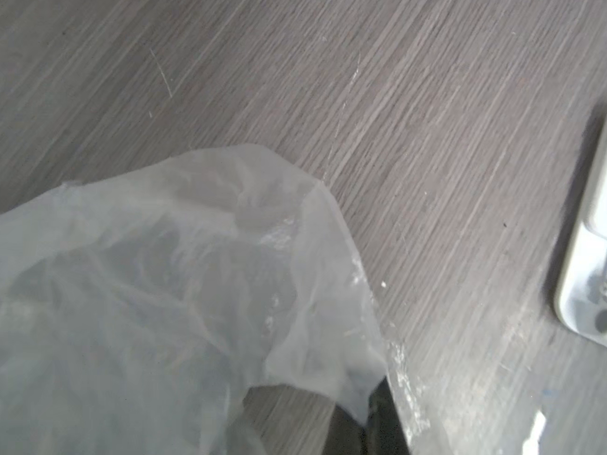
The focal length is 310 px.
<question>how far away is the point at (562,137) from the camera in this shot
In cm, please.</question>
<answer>13.5 cm</answer>
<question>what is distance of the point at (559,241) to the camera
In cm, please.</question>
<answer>13.0 cm</answer>
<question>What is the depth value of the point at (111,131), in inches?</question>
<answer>6.6 in</answer>
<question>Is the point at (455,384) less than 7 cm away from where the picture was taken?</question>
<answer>nope</answer>
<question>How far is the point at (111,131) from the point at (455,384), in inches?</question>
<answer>7.6 in</answer>
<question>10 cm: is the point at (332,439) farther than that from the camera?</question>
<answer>nope</answer>
